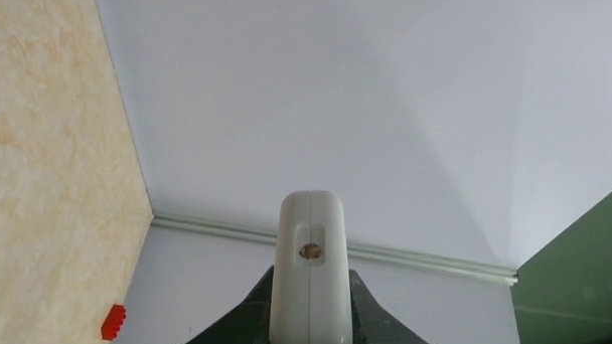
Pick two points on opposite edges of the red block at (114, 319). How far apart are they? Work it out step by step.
Real size ~ 6.9 cm
Edge pixels: (105, 339), (121, 305)
Size in the image = sqrt((121 - 105)**2 + (339 - 305)**2) = 38 px
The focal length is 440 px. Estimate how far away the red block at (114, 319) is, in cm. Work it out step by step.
Depth = focal length * real size / size in the image = 440 * 6.9 / 38 = 79.9 cm
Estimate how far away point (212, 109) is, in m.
0.771
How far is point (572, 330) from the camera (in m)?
2.177
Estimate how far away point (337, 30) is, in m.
0.624
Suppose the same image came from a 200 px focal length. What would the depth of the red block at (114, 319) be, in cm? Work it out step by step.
Depth = focal length * real size / size in the image = 200 * 6.9 / 38 = 36.3 cm
